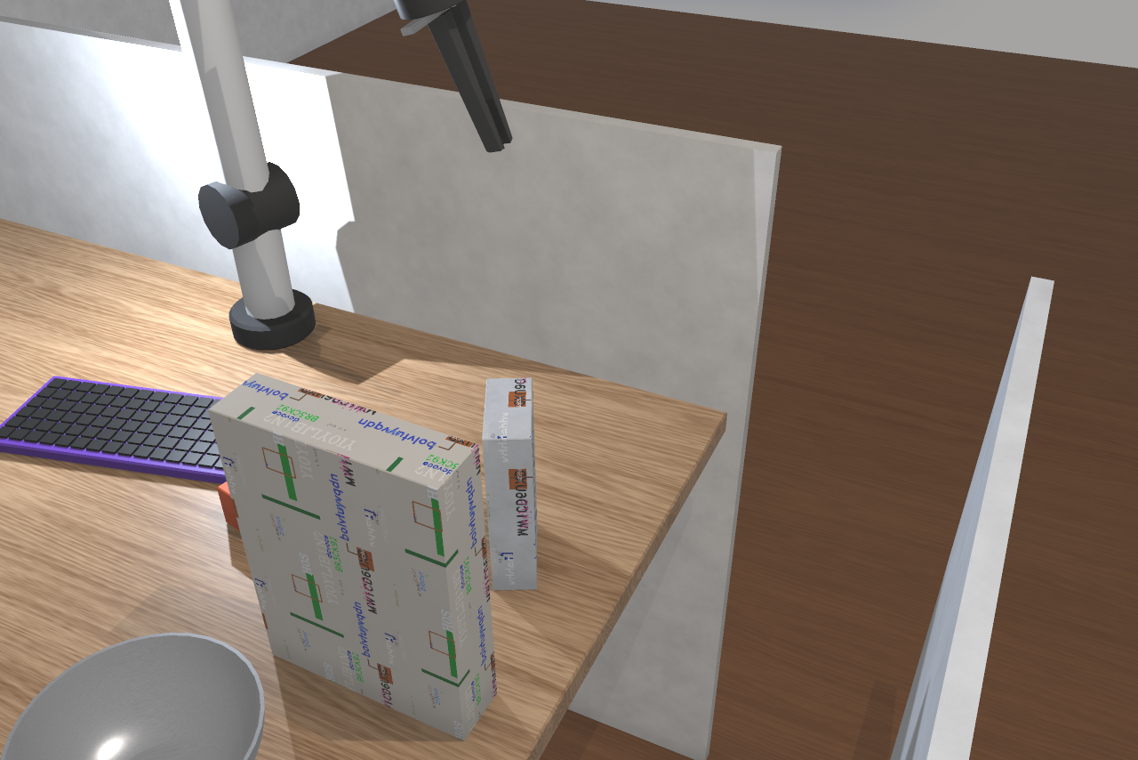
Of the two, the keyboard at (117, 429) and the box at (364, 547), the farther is the keyboard.
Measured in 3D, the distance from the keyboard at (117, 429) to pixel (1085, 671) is 1.613 m.
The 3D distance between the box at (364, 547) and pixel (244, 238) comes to 0.588 m.
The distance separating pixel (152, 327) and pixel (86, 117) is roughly 0.366 m.
